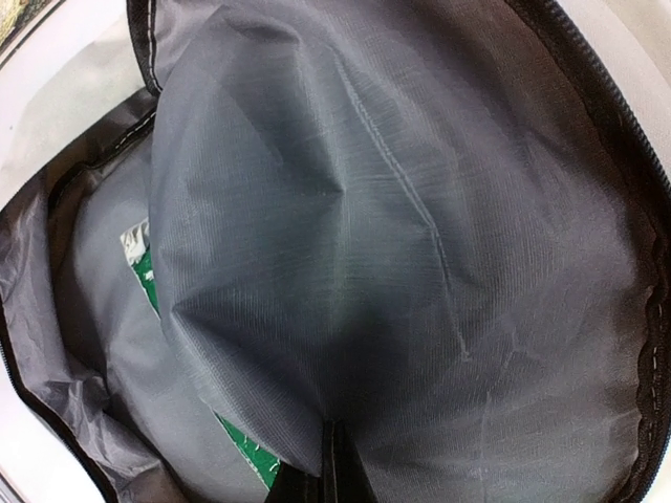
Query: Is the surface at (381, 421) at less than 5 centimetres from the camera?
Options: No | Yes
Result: No
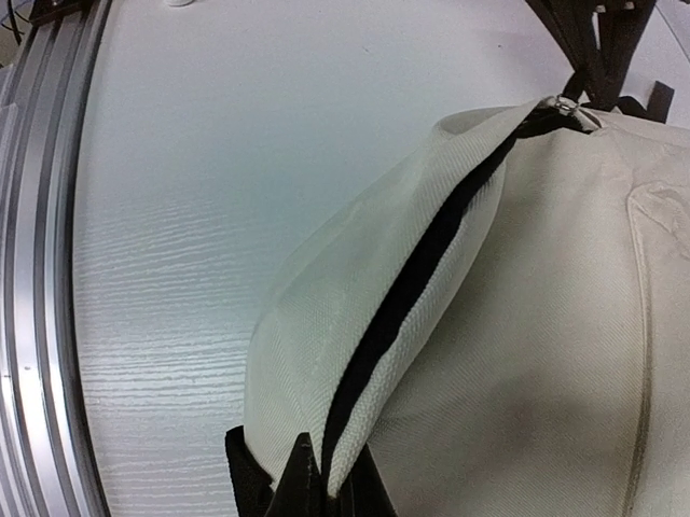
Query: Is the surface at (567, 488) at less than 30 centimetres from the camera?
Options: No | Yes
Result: Yes
